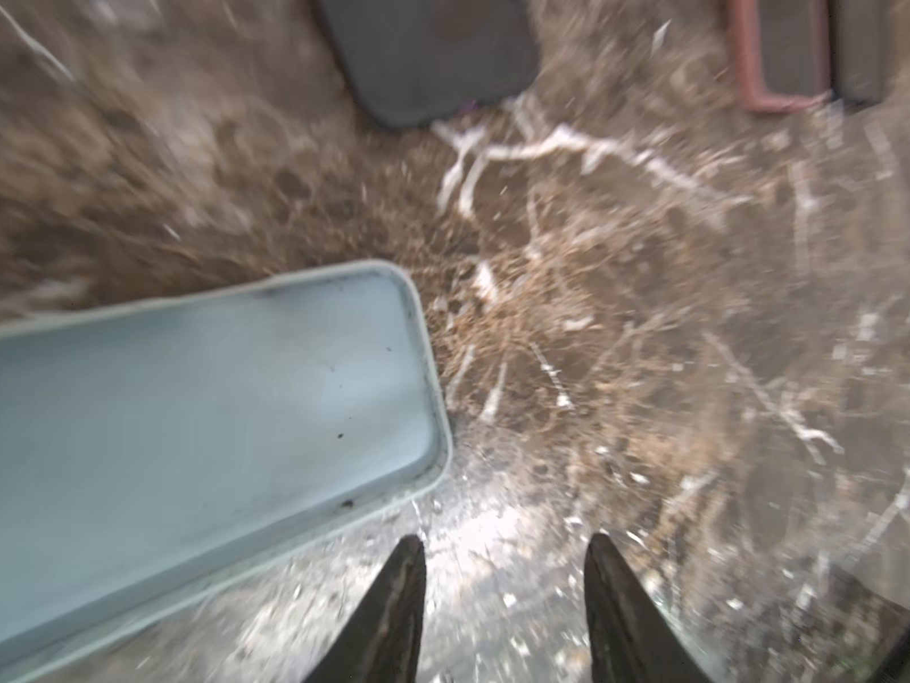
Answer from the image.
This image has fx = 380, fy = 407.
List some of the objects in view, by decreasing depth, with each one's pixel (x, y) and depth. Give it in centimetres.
1. black smartphone: [860, 31]; 25.9 cm
2. red rectangular device: [780, 51]; 21.9 cm
3. dark gray rectangular object: [406, 63]; 12.5 cm

